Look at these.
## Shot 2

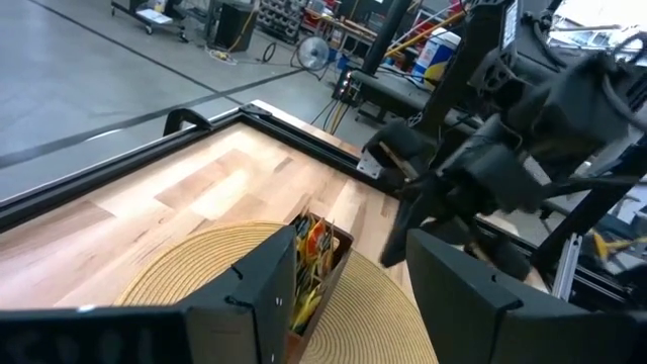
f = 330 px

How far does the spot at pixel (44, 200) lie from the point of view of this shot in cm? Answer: Approx. 35.4 cm
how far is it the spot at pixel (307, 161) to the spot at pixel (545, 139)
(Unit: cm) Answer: Approx. 49.5 cm
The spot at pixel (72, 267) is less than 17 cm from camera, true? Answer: No
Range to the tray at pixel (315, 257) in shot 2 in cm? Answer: Approx. 36.8 cm
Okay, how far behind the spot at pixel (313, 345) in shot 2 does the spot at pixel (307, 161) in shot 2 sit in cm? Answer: Approx. 35.6 cm
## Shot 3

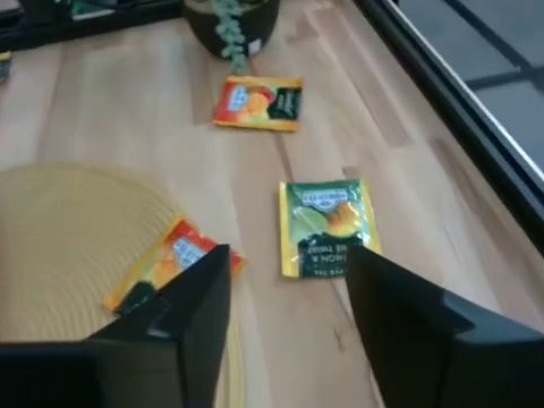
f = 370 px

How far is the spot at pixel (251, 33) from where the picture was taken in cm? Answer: Approx. 34.8 cm
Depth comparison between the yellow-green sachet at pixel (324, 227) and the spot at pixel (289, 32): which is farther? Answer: The spot at pixel (289, 32)
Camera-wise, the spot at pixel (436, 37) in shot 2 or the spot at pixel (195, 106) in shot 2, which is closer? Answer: The spot at pixel (436, 37) in shot 2
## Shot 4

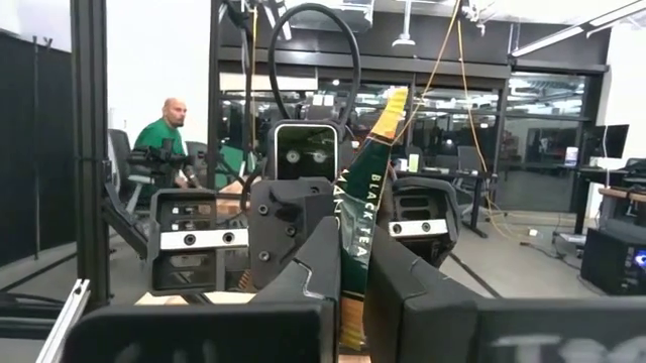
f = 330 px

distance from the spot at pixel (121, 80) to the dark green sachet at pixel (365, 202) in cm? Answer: Approx. 374.3 cm
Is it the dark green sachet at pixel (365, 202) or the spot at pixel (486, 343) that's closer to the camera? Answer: The spot at pixel (486, 343)
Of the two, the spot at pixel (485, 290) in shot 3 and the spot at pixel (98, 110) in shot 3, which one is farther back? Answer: The spot at pixel (98, 110) in shot 3
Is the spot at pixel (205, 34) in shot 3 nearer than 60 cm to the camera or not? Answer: Yes
